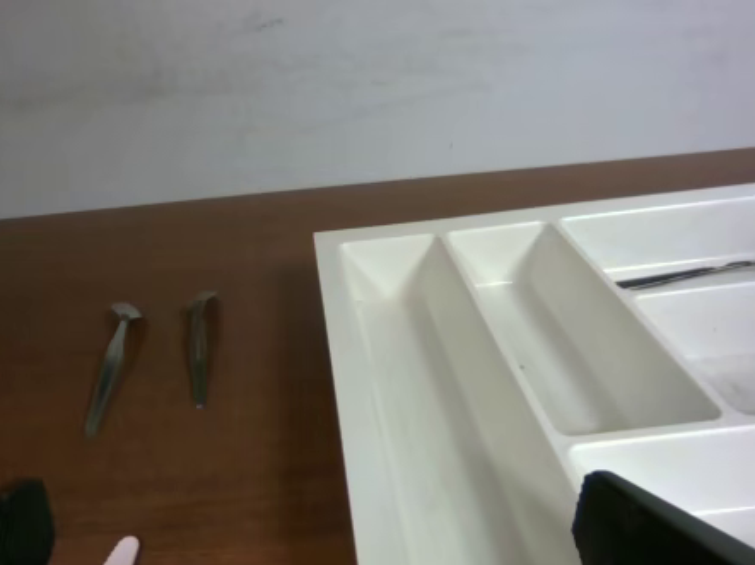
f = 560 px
Which way should I jog the tool to line it up with the white tray at (576, 347), left or right?

right

Tell me the along-axis distance from the gripper's tips to the white tray at (576, 347). (in m)

0.243

